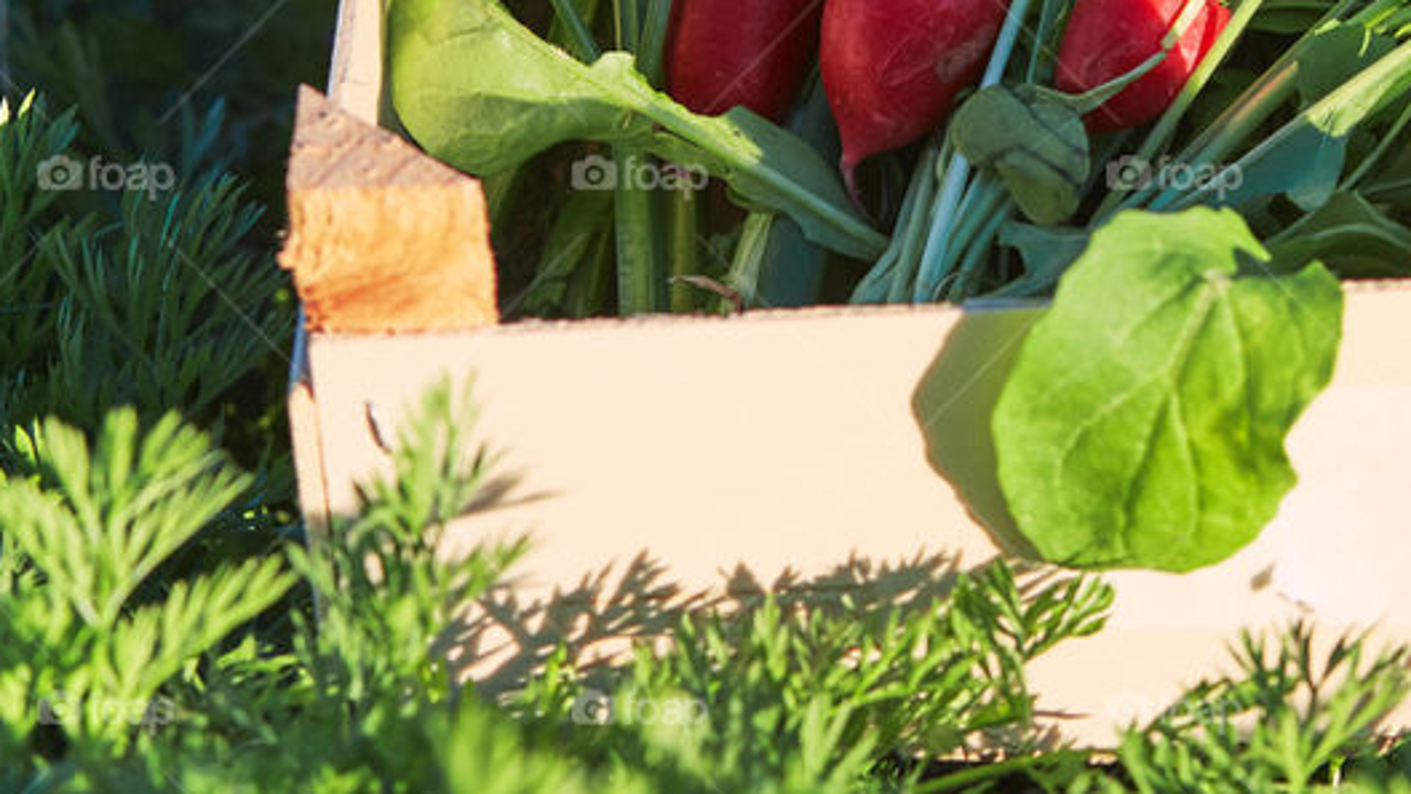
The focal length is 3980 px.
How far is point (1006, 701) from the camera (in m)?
0.865
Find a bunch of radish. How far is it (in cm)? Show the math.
Position in the image: (915, 28)
Edges: (677, 20), (1217, 33)
Span in pixels = √((1217 − 677)² + (33 − 20)²) = 540 px
Physical span ≈ 12.6 cm
Depth = focal length × physical span / span in pixels = 3980 × 12.6 / 540 = 92.9 cm
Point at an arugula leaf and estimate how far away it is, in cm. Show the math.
Position in the image: (578, 102)
Edges: (388, 33), (880, 239)
Span in pixels = √((880 − 388)² + (239 − 33)²) = 533 px
Physical span ≈ 12.1 cm
Depth = focal length × physical span / span in pixels = 3980 × 12.1 / 533 = 90.4 cm
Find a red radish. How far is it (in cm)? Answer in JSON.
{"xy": [904, 30], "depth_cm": 92.1}
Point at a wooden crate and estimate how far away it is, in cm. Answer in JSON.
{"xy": [901, 469], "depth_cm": 86.0}
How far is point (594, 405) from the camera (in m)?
0.850
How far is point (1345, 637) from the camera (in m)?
0.889
